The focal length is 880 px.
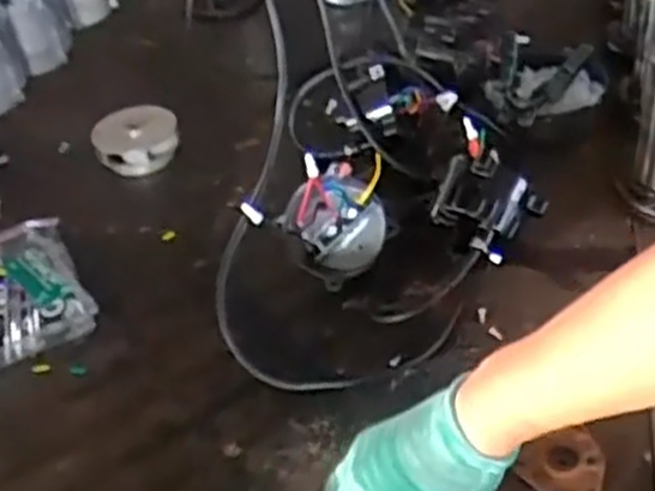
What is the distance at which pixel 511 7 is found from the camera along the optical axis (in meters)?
1.23

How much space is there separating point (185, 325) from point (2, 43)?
1.760 feet

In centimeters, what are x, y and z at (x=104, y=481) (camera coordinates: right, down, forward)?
(-17.6, 18.9, 72.0)

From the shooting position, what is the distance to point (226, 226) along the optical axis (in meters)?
0.94

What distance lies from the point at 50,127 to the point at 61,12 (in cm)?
26.9

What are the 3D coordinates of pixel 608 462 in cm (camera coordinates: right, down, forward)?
(21.4, 16.5, 65.1)

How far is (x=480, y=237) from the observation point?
78.8 centimetres

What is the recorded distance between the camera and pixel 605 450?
65.5 centimetres

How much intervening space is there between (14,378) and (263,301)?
22.9 cm

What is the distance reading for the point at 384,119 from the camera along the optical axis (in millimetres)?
939

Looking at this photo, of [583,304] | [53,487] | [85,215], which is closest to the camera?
[583,304]

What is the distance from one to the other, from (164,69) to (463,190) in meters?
0.49

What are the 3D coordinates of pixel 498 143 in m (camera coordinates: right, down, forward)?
(0.190, -0.113, 0.958)

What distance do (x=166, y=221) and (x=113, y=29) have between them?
490mm

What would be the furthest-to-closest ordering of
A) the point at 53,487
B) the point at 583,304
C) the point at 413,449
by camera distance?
the point at 53,487 → the point at 413,449 → the point at 583,304

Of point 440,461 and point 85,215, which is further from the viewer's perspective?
point 85,215

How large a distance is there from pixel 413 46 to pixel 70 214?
1.523 feet

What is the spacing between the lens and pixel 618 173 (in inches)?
35.89

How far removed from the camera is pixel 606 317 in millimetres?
454

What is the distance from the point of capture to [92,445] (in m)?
0.75

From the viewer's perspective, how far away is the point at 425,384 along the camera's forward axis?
746 millimetres

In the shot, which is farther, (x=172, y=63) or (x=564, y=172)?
(x=172, y=63)

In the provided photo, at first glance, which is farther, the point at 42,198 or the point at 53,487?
the point at 42,198
